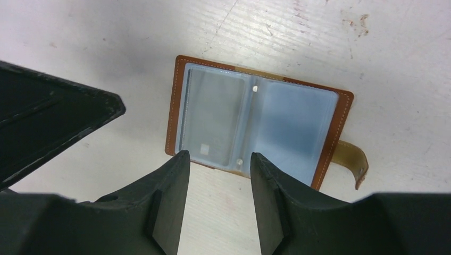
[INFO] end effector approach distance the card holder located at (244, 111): 0.062 m
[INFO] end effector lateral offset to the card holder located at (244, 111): right by 0.022 m
